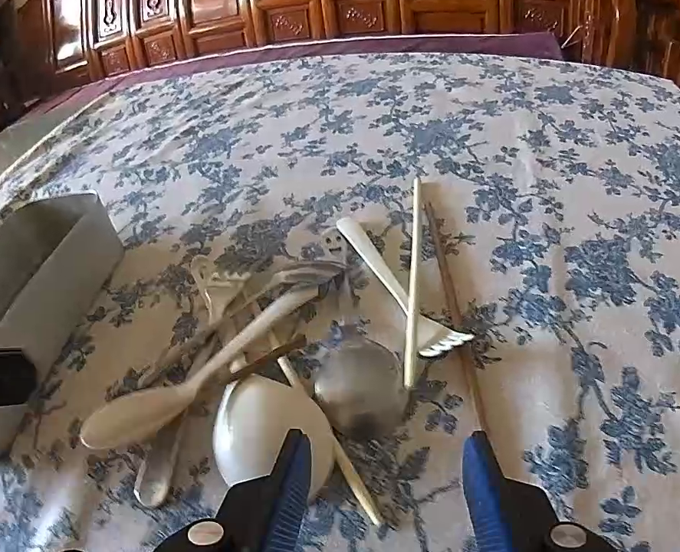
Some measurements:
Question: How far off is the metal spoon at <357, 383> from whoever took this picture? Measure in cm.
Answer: About 22.2 cm

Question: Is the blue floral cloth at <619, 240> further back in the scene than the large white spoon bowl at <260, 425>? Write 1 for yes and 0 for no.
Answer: 1

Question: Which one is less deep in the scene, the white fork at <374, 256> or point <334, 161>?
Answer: The white fork at <374, 256>

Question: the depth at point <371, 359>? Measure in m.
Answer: About 0.231 m

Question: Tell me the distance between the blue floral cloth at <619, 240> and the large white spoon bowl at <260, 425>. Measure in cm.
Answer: About 25.9 cm

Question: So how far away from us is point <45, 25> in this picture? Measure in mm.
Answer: About 1495 mm

